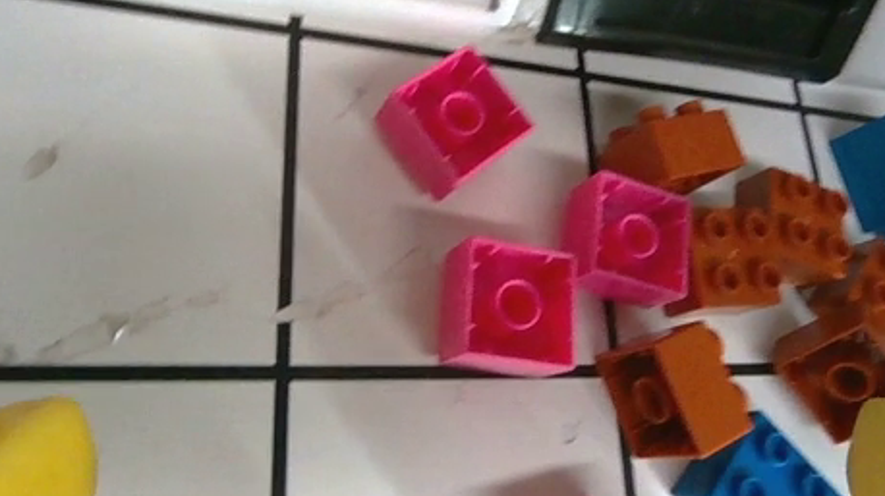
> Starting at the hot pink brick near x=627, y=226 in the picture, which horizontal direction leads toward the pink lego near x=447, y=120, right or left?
left
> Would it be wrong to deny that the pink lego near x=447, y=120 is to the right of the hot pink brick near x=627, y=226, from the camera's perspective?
no
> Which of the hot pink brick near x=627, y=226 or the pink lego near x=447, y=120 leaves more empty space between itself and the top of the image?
the hot pink brick
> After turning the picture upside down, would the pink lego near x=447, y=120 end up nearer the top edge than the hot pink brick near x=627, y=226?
no
